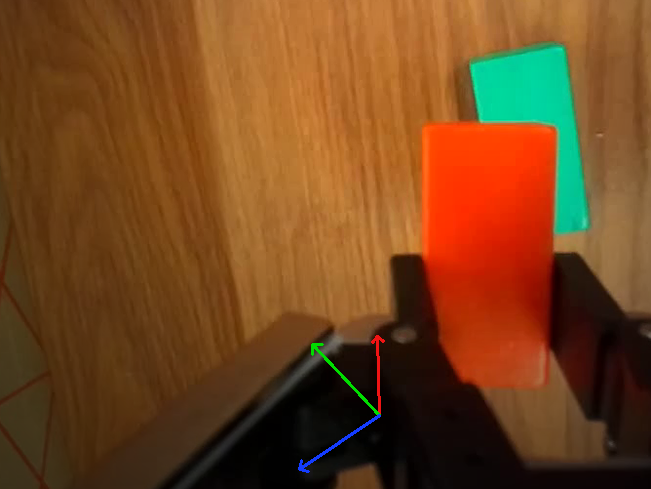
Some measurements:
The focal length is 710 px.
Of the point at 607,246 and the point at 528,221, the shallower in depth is the point at 528,221.
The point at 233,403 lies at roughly 10.7 cm from the camera.
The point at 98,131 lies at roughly 30.2 cm from the camera.
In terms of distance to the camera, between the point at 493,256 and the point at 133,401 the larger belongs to the point at 133,401.
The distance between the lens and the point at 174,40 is 28.4 cm.
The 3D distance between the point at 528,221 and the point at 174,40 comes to 18.3 cm.
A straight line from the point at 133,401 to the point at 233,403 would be 24.7 cm long.
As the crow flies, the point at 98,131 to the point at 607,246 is 21.1 cm.
